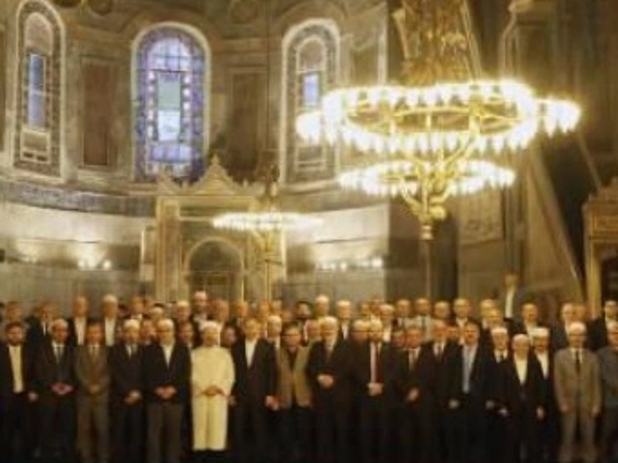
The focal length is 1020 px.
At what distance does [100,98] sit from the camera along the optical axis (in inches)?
969

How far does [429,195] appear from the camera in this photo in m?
13.4

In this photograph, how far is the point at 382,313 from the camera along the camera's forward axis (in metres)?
11.0

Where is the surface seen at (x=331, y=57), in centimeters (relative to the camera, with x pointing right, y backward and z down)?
(53, -2451, -416)

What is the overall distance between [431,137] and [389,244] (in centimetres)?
923

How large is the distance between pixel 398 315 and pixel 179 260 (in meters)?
10.8

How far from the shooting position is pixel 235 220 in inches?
828

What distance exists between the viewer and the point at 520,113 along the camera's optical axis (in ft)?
40.3

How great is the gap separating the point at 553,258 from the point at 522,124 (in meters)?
3.04

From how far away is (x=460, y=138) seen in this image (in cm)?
1267

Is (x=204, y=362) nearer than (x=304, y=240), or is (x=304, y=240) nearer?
(x=204, y=362)

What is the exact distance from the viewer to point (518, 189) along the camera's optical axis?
53.9 ft

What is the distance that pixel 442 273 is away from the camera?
20.9 meters

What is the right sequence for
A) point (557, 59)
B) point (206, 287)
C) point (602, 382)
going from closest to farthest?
point (602, 382) → point (557, 59) → point (206, 287)

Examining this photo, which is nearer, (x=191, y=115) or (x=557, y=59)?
(x=557, y=59)

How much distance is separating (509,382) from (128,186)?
16.3 metres

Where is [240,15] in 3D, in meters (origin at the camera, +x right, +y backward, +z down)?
(-1.71, -25.52, -5.39)

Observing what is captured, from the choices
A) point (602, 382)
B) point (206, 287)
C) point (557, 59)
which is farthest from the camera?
point (206, 287)

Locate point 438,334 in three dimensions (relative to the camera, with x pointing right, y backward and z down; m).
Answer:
(1.25, -9.96, 1.01)

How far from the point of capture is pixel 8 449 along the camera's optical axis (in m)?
9.45

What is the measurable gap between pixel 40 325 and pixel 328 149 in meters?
15.0

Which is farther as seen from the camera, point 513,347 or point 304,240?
point 304,240

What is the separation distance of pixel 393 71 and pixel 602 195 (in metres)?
9.00
